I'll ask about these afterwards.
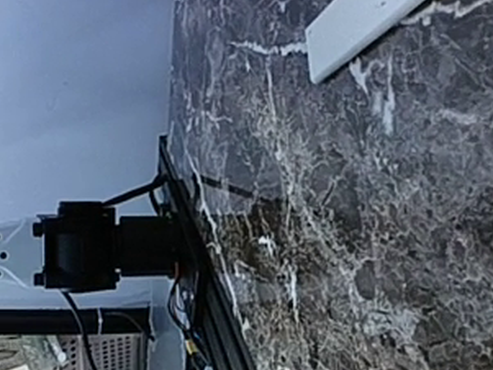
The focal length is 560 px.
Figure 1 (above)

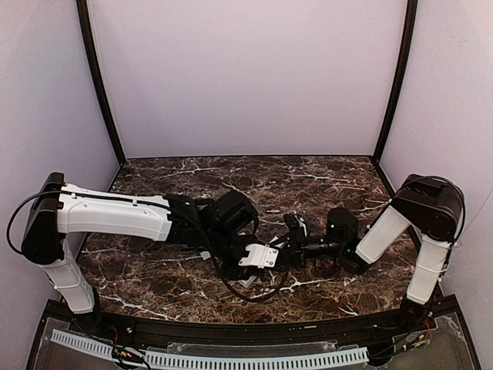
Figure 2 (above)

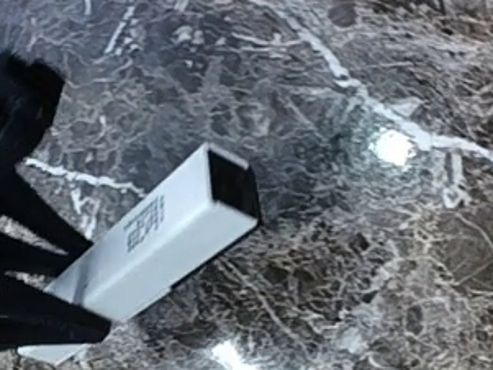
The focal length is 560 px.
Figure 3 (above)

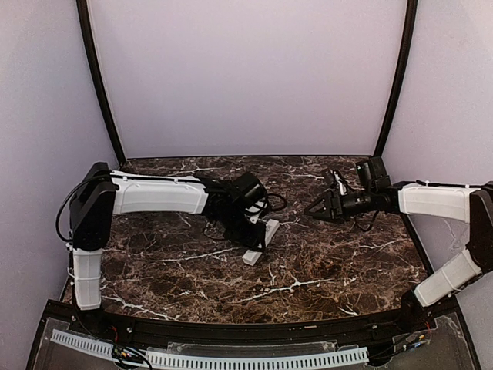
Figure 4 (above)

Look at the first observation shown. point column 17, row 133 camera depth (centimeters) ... 69.1
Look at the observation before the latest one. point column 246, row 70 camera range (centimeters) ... 28.6
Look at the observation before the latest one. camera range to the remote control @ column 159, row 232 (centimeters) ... 19.9
